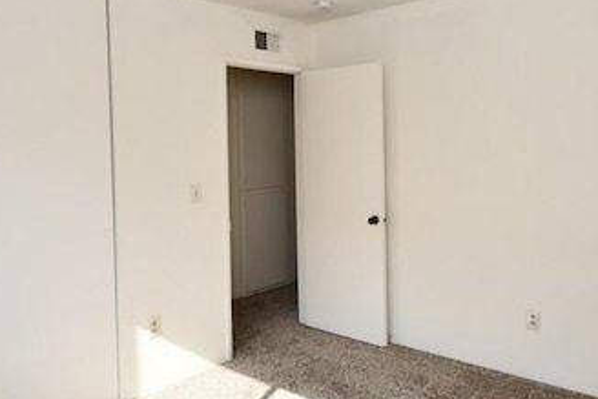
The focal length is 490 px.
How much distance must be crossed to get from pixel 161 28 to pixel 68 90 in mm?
656

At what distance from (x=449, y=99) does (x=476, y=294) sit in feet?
4.03

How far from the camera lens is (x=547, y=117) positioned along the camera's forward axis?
8.33ft

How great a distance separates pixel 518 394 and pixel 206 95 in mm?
2540

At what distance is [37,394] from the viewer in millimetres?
2696

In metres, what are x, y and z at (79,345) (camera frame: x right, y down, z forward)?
(-1.11, 0.74, 2.81)

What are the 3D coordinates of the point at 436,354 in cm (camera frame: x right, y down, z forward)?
(92, 101, 322)

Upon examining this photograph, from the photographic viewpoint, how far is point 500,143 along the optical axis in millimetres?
2758

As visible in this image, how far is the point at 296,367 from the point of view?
10.5 ft

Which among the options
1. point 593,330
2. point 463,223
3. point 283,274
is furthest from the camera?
point 283,274

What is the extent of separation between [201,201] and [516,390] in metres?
2.17

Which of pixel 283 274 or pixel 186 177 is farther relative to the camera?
pixel 283 274

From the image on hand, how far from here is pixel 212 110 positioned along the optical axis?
10.6 feet

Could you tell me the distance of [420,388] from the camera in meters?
2.79

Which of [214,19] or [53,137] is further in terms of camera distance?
[214,19]

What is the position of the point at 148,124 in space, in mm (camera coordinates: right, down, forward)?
(-844, -444, 2964)

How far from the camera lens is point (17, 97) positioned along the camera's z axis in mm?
2527

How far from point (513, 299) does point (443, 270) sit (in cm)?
48

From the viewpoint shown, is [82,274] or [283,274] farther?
[283,274]

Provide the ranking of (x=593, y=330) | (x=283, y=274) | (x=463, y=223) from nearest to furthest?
(x=593, y=330) → (x=463, y=223) → (x=283, y=274)

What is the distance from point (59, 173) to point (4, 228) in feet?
1.12

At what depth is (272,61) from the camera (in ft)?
11.7

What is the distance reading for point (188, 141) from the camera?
314cm
